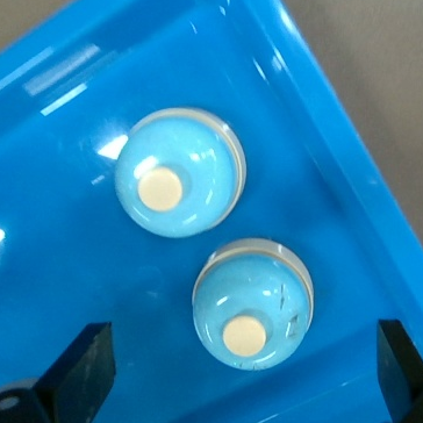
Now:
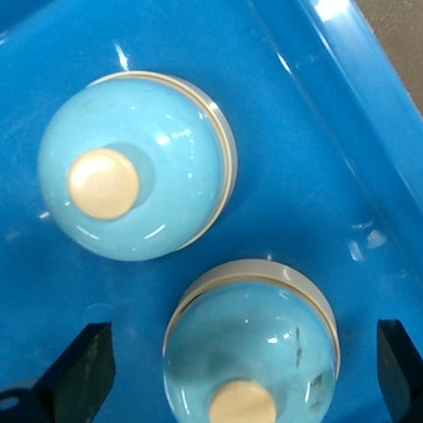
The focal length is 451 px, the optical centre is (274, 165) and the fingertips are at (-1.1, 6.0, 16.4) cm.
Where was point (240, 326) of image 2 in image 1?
[245, 282]
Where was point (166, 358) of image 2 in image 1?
[195, 303]
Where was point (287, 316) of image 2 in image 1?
[277, 277]
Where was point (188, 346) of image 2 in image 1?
[210, 295]
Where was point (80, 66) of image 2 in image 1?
[140, 102]
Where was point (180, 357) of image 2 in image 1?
[204, 301]
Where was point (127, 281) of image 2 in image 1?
[169, 251]
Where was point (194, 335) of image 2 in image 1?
[214, 287]
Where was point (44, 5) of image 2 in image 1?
[115, 61]
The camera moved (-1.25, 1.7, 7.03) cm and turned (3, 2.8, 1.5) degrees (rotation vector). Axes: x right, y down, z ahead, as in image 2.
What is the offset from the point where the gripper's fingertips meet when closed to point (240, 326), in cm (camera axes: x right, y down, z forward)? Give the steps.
In image 1: (245, 282)
Lens distortion: small
Without the rotation = (245, 282) rotated by (-3, -2.8, -1.5) degrees = (226, 309)
Parallax in y = 309 - 326 = -17 px
Pixels from centre = 309 - 165 = 144 px
Depth = (focal length * move down - pixels from centre * move ahead) / parallax = (451 * 1.7 - 144 * 7.03) / (-17) = (766.7 - 1012.32) / (-17) = -245.62 / (-17) = 14.4 cm
Right of the camera = (x - centre x) * depth / focal length = (240 - 274) * 14.4 / 451 = -1.1 cm
Down from the camera = (y - centre y) * depth / focal length = (326 - 165) * 14.4 / 451 = 5.1 cm
From the fingertips = (right, down, depth) - fingertips = (-1.1, 5.1, 14.4) - (-1.1, 6.0, 16.4) = (0.0, -0.9, -2.0) cm
Between the fingers? maybe
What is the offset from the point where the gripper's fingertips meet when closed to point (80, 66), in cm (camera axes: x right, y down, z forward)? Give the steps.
In image 1: (140, 102)
Lens distortion: small
Without the rotation = (140, 102) rotated by (-3, -2.8, -1.5) degrees = (115, 129)
Parallax in y = 129 - 66 = 63 px
Pixels from centre = 129 - 165 = -36 px
Depth = (focal length * move down - pixels from centre * move ahead) / parallax = (451 * 1.7 - (-36) * 7.03) / 63 = (766.7 - (-253.08)) / 63 = 1019.78 / 63 = 16.2 cm
Right of the camera = (x - centre x) * depth / focal length = (80 - 274) * 16.2 / 451 = -7.0 cm
Down from the camera = (y - centre y) * depth / focal length = (66 - 165) * 16.2 / 451 = -3.6 cm
From the fingertips = (right, down, depth) - fingertips = (-7.0, -3.6, 16.2) - (-1.1, 6.0, 16.4) = (-5.9, -9.6, -0.2) cm
Between the fingers? no
